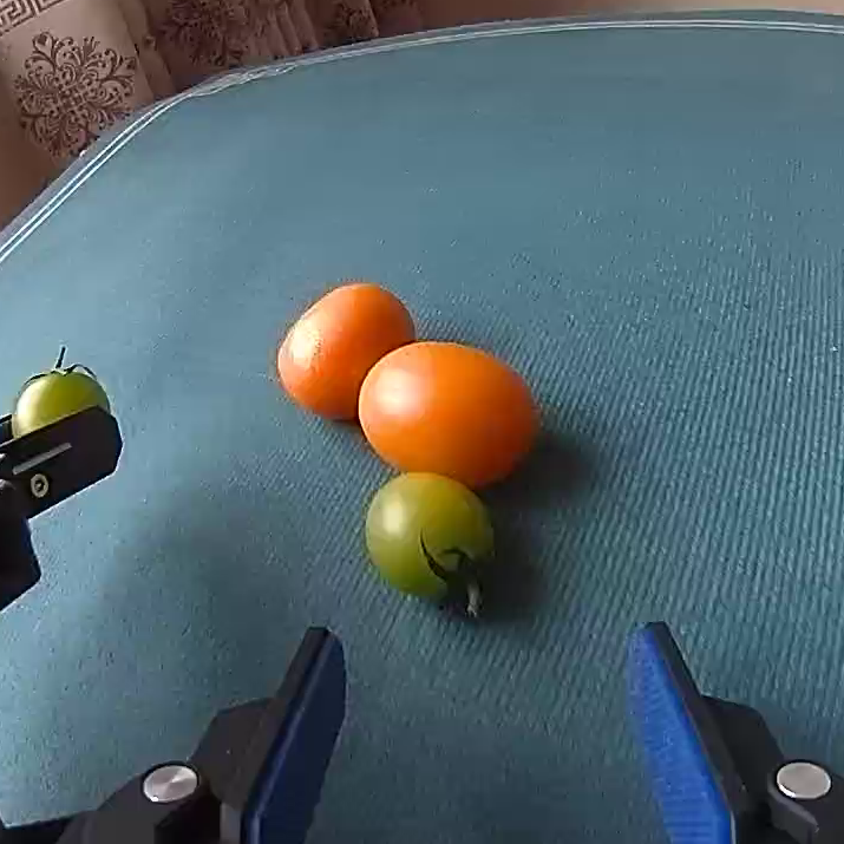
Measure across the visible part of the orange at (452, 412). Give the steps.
Actual size ≈ 4.5 cm
Endpoints: (361, 392), (536, 432)
Size in pixels = √((536 - 361)² + (432 - 392)²) = 180 px
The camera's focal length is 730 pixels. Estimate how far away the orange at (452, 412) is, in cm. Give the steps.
Depth = focal length · actual size / size in pixels = 730 · 4.5 / 180 = 18.2 cm
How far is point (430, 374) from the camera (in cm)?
17.1
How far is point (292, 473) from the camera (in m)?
0.205
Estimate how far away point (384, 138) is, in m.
0.347
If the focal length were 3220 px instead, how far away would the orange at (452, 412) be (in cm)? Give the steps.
Depth = focal length · actual size / size in pixels = 3220 · 4.5 / 180 = 80.5 cm
